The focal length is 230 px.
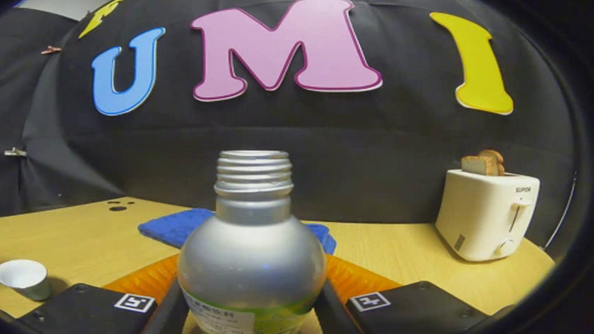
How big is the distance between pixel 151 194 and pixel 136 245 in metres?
0.266

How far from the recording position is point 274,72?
0.405 m

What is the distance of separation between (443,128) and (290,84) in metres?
0.315

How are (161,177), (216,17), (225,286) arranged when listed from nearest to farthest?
(225,286), (216,17), (161,177)

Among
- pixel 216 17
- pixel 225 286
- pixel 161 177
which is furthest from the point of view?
pixel 161 177

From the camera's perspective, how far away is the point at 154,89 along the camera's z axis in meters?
0.439

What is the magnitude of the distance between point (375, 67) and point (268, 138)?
265mm

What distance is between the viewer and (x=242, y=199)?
0.080m

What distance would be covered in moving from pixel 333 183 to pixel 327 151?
73 mm

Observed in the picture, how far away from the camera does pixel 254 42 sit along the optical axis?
15.55 inches

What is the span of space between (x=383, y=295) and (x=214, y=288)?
0.233ft

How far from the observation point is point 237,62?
412 millimetres

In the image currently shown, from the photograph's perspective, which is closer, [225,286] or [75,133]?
[225,286]

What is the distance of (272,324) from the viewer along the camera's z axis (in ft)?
0.247

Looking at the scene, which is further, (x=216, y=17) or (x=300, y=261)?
(x=216, y=17)

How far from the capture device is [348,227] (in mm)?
447

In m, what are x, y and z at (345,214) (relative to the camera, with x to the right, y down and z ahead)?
(0.105, 0.112, 0.461)

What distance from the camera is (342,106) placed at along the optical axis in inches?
15.83

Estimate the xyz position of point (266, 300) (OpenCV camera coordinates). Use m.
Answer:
(-0.009, 0.057, 0.071)

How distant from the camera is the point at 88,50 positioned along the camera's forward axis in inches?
16.85

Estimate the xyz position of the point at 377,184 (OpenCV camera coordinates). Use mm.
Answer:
(160, 37, 428)

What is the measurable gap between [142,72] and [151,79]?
45 mm

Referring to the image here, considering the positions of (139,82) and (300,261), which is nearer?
(300,261)
